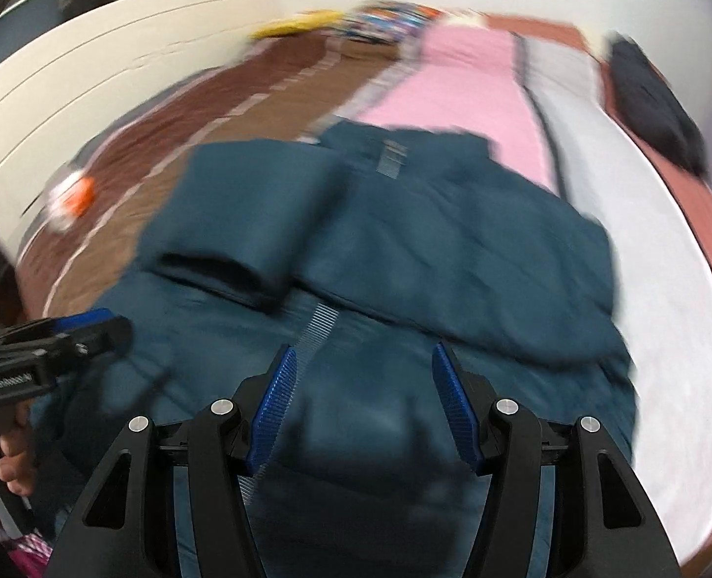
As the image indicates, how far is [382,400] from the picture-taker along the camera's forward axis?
0.164 m

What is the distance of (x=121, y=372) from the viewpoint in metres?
0.177

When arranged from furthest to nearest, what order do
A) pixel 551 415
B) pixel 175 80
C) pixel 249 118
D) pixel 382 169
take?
pixel 175 80 → pixel 249 118 → pixel 382 169 → pixel 551 415

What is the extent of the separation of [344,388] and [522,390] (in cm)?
11.0

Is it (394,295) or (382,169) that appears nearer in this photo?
(394,295)

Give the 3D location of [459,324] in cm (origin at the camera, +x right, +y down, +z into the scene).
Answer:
(6.8, 2.4, 18.9)

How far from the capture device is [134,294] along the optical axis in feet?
0.738

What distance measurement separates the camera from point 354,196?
274mm

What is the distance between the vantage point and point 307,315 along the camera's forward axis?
211 millimetres

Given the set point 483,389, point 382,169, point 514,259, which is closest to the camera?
point 483,389

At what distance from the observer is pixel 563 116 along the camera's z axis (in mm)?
462

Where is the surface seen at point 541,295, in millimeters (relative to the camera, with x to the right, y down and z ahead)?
(129, 6, 180)

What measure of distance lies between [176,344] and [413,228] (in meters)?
0.207

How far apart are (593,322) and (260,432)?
0.213 m

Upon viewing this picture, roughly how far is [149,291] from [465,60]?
102.1 centimetres

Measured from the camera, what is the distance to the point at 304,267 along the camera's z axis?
8.77 inches

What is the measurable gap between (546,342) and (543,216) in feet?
0.448

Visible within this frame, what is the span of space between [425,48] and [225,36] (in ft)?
2.799

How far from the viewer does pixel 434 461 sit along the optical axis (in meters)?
0.142

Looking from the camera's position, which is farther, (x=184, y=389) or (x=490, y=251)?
(x=490, y=251)

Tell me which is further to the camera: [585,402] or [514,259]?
[514,259]

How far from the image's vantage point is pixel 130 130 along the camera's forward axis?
1.709 ft

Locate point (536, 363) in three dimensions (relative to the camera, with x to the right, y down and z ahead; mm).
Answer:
(117, 50, 167)
